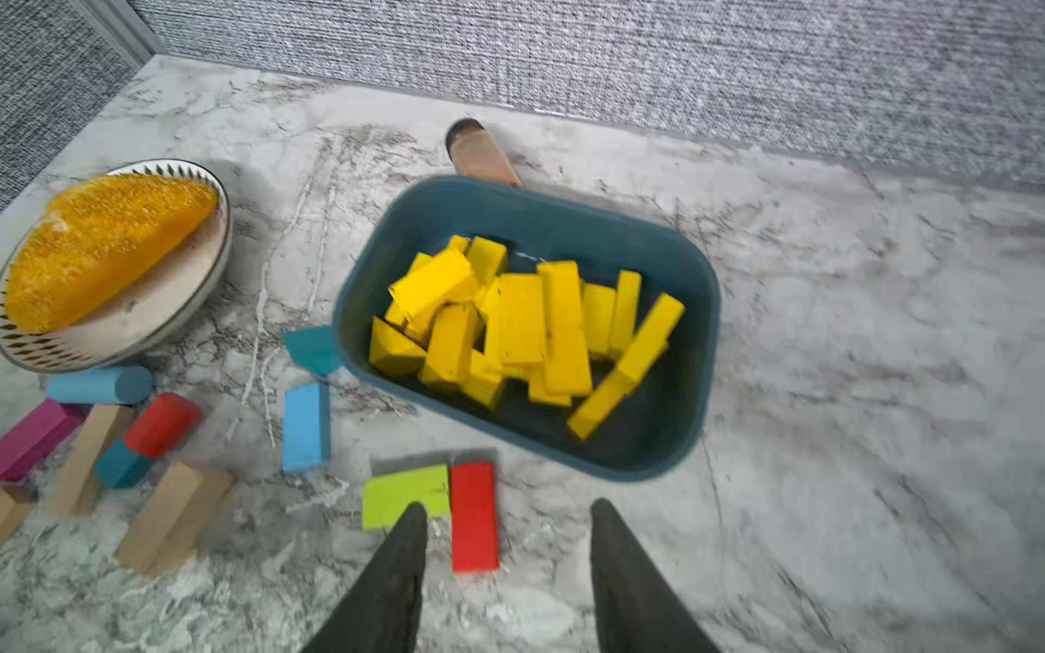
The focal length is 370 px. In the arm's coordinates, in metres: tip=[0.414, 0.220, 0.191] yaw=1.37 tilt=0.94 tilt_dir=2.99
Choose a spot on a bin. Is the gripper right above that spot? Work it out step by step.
Bin: pixel (538, 226)
Spot straight below the gripper: (528, 521)
Gap right in the picture ≈ 0.012 m
Gap up in the picture ≈ 0.196 m
Picture right, in the arm's axes = (cos(yaw), sin(yaw)) = (cos(1.37), sin(1.37)) = (0.199, 0.980)
Picture up, in the arm's axes = (-sin(yaw), cos(yaw)) = (-0.980, 0.199)
Move = gap right · picture right + gap up · picture up = 0.012 · (0.199, 0.980) + 0.196 · (-0.980, 0.199) = (-0.190, 0.051) m
Goal = tip + move = (0.414, 0.220) + (-0.190, 0.051) = (0.224, 0.271) m
Distance to move = √((-0.190)² + 0.051²) = 0.197 m
Lined up (within 0.02 m)? 0.197 ≥ 0.02, so no
